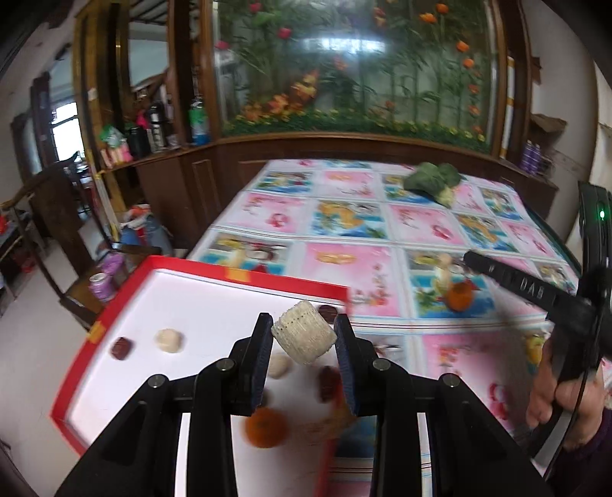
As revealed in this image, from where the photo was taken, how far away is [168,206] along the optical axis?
4.699ft

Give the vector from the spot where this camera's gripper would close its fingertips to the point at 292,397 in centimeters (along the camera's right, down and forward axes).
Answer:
(-0.9, 8.2, 4.3)

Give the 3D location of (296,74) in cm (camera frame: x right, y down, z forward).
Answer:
(-3.8, -103.3, 102.4)

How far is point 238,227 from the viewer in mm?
384

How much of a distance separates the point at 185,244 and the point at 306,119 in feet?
3.971

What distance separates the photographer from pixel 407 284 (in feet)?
0.917

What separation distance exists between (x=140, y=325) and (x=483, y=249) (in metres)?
0.526

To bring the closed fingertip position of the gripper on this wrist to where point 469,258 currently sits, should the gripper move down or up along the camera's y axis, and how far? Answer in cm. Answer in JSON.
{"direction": "up", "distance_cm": 3.5}

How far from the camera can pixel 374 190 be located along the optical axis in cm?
50.3

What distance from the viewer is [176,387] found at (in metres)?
0.068

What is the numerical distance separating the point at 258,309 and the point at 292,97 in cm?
129.0

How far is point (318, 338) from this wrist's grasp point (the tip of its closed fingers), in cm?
2.6

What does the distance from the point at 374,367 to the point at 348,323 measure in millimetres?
35

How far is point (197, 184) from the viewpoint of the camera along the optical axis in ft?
4.463

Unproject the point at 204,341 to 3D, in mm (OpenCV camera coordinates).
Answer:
(-99, 83, 213)

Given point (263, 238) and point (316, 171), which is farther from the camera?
point (316, 171)

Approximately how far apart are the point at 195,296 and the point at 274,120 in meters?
1.271

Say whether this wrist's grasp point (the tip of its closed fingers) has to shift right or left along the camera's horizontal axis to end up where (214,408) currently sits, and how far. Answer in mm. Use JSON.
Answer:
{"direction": "left", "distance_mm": 26}

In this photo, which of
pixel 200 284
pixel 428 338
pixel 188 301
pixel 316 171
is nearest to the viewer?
pixel 428 338

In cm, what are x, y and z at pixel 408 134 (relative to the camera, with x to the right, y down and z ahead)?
(61.4, -72.5, 113.8)

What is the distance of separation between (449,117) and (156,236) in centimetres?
205.9

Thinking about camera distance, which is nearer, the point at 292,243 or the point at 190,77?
the point at 292,243

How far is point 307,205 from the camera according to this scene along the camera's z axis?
44.8 cm

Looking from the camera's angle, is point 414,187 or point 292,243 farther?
point 414,187

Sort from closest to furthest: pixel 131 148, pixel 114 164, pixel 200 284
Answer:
pixel 200 284 → pixel 131 148 → pixel 114 164

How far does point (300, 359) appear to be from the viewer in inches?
4.22

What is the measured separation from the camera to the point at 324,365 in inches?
7.66
